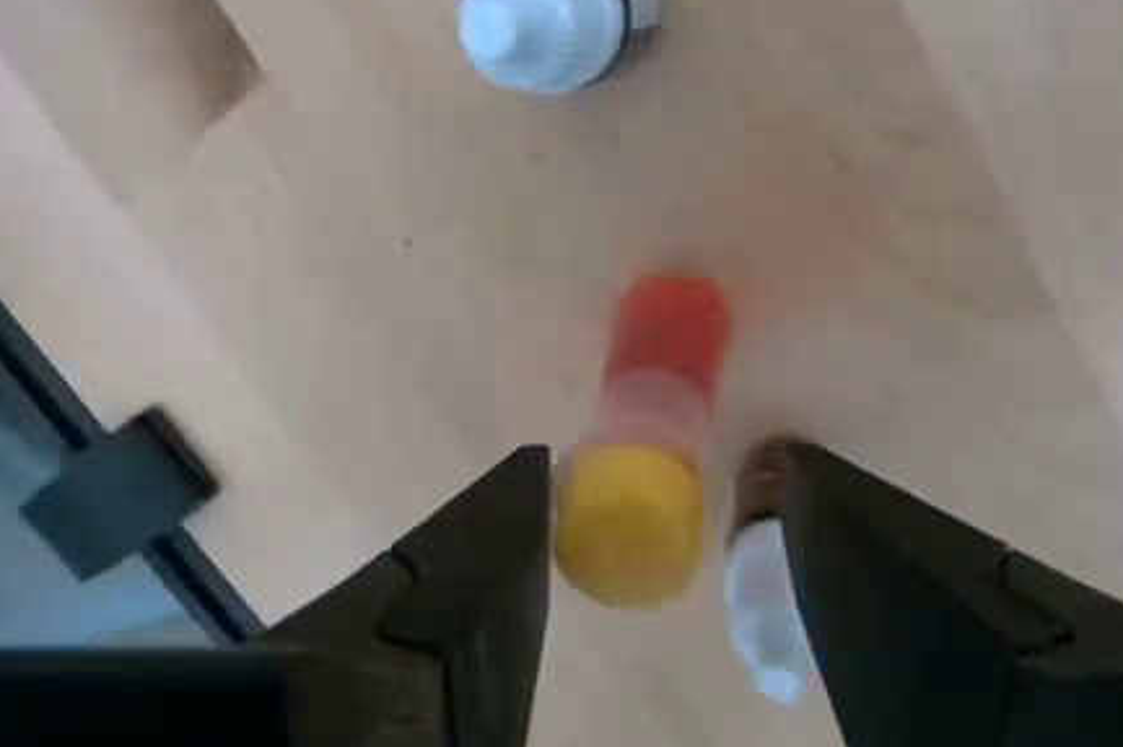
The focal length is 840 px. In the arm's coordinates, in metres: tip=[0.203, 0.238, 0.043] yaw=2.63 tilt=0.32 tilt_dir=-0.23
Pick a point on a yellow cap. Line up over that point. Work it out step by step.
Yellow cap: pixel (631, 520)
Where the gripper would land: (664, 479)
Offset right in the image: about -0.002 m
Offset up in the image: about 0.001 m
Image right, in the arm's axes = (cos(yaw), sin(yaw)) = (cos(2.63), sin(2.63)) = (-0.872, 0.490)
Image up, in the arm's axes = (-sin(yaw), cos(yaw)) = (-0.490, -0.872)
Move = offset right * image right + offset up * image up = -0.002 * (-0.872, 0.490) + 0.001 * (-0.490, -0.872) = (0.001, -0.002) m
Target = tip + move = (0.203, 0.238) + (0.001, -0.002) = (0.204, 0.236) m
Length of the move = sqrt(0.001^2 + (-0.002)^2) = 0.002 m
Already lined up (within 0.02 m)? 0.002 < 0.02, so yes
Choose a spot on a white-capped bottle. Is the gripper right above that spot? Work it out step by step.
White-capped bottle: pixel (758, 616)
Where the gripper would land: (664, 479)
Offset right in the image: about 0.013 m
Offset up in the image: about -0.028 m
Image right, in the arm's axes = (cos(yaw), sin(yaw)) = (cos(2.63), sin(2.63)) = (-0.872, 0.490)
Image up, in the arm's axes = (-sin(yaw), cos(yaw)) = (-0.490, -0.872)
Move = offset right * image right + offset up * image up = 0.013 * (-0.872, 0.490) + (-0.028) * (-0.490, -0.872) = (0.002, 0.031) m
Target = tip + move = (0.203, 0.238) + (0.002, 0.031) = (0.205, 0.269) m
Length of the move = sqrt(0.002^2 + 0.031^2) = 0.031 m
Lined up (within 0.02 m)? 0.031 >= 0.02, so no
